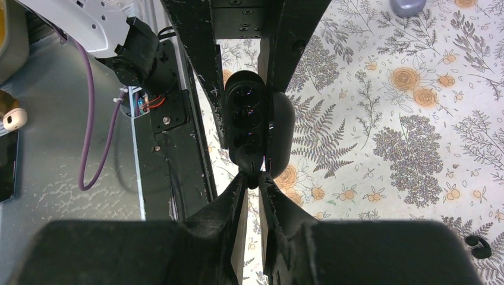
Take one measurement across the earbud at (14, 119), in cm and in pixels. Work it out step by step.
True size ≈ 4.8 cm
Endpoints: (10, 110), (19, 128)
Size in pixels = √((19 − 10)² + (128 − 110)²) = 20 px
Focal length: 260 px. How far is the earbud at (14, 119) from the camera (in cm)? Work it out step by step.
Depth = focal length × true size ÷ size in pixels = 260 × 4.8 ÷ 20 = 62.4 cm
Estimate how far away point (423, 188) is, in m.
0.346
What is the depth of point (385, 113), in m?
0.386
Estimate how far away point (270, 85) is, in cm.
14.8
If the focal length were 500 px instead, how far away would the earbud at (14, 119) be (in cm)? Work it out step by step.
Depth = focal length × true size ÷ size in pixels = 500 × 4.8 ÷ 20 = 120.0 cm
